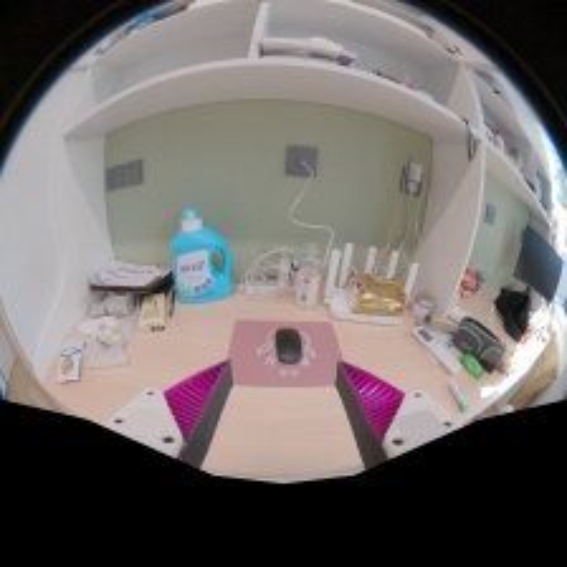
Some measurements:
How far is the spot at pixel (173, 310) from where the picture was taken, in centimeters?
59.3 cm
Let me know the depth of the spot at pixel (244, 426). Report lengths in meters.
0.325 m
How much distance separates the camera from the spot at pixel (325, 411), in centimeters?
36.1 cm
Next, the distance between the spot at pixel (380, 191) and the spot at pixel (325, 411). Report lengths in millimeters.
638 mm
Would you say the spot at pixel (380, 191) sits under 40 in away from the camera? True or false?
true
